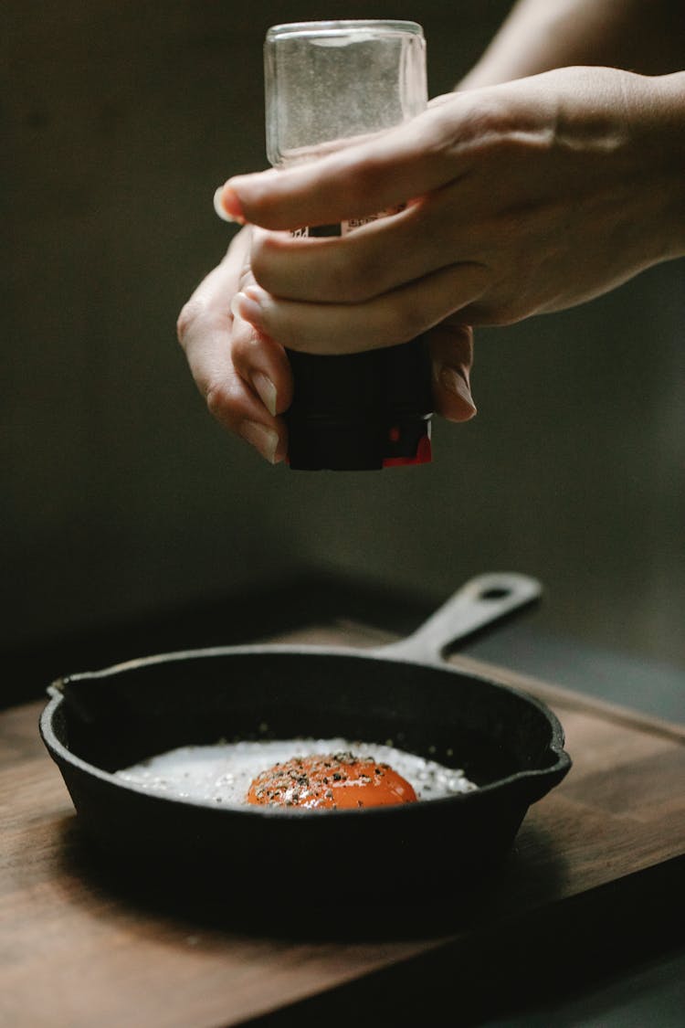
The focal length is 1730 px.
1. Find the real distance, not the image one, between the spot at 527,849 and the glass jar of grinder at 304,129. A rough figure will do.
Roughly 22cm.
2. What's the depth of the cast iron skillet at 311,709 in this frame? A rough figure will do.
Estimated at 60cm.
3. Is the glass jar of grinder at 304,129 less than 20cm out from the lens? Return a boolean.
False
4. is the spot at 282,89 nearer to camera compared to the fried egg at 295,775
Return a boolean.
True
